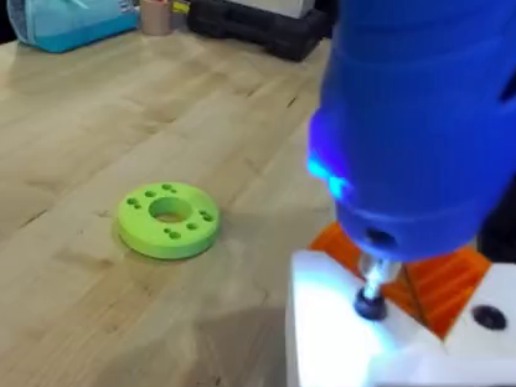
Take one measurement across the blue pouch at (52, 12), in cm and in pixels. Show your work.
Actual size ≈ 20.6 cm
Opposite edges: (10, 18), (132, 3)
Apparent size = √((132 - 10)² + (18 - 3)²) = 123 px
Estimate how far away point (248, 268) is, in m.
0.390
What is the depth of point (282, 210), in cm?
46.6
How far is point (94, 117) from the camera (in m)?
0.551
